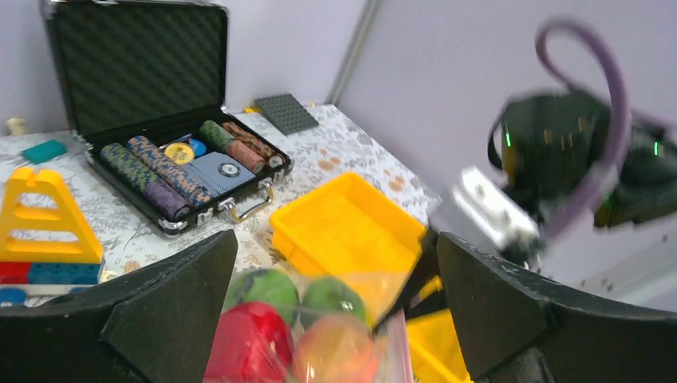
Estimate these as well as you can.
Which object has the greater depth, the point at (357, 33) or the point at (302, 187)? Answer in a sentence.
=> As for the point at (357, 33) and the point at (302, 187), the farther away is the point at (357, 33).
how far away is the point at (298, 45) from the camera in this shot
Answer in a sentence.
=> The range from the camera to the point at (298, 45) is 0.858 m.
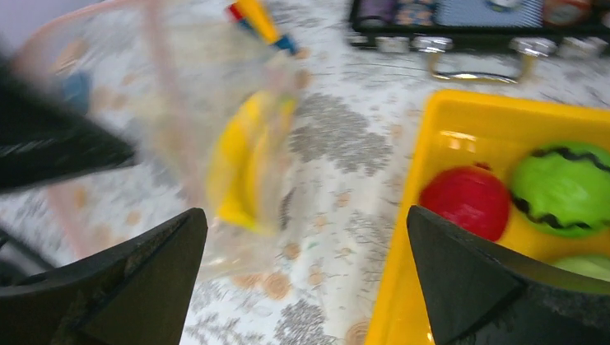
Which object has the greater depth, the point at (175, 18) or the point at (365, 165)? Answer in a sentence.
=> As for the point at (175, 18) and the point at (365, 165), the farther away is the point at (175, 18).
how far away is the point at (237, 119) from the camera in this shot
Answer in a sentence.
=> The range from the camera to the point at (237, 119) is 0.367 m.
